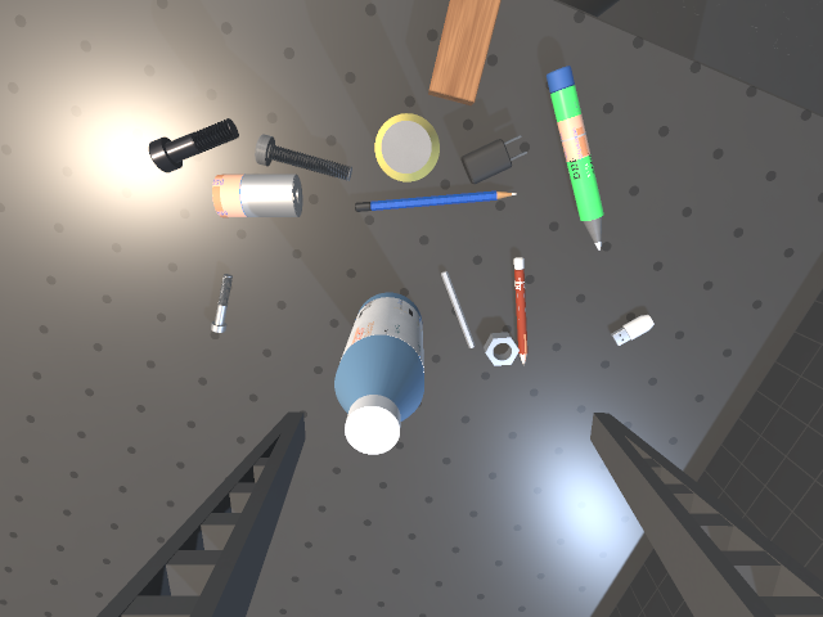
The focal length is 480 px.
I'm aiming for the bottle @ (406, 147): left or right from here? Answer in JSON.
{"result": "left"}
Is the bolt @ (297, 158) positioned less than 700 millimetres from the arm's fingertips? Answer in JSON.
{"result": true}
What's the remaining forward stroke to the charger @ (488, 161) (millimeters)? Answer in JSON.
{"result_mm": 273}
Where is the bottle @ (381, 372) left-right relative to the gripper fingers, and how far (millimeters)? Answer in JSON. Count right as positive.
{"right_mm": -26}
